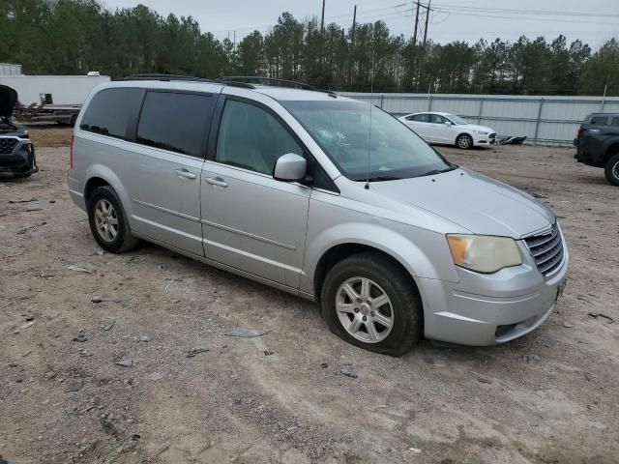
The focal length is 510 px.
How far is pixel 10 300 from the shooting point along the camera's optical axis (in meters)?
4.39

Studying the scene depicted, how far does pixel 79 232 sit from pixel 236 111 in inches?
131

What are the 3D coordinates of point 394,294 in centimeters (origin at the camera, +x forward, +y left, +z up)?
(335, -56, -41)

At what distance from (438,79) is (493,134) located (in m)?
29.6

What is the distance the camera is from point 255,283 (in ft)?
15.9

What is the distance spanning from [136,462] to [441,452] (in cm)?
156

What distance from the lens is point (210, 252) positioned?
4.49 meters

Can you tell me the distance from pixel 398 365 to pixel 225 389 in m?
1.18

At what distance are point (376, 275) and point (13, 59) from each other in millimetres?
50270

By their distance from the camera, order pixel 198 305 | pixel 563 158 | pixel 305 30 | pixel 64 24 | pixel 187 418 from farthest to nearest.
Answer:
pixel 305 30
pixel 64 24
pixel 563 158
pixel 198 305
pixel 187 418

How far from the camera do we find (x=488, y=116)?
26.6 metres

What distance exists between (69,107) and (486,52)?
38.0m

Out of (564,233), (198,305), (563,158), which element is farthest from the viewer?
(563,158)

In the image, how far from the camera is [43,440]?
8.75 feet

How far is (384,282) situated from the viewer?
3383 millimetres

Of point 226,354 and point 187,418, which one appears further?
point 226,354

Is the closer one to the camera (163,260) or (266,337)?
(266,337)

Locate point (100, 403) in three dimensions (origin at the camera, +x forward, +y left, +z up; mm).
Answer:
(2986, 1230, -1008)

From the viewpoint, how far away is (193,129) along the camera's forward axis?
14.8 ft

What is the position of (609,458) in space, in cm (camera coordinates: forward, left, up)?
(267, -157, -119)

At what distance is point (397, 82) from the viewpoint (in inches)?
2018

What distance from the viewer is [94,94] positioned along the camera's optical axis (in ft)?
18.5

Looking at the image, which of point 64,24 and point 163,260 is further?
point 64,24
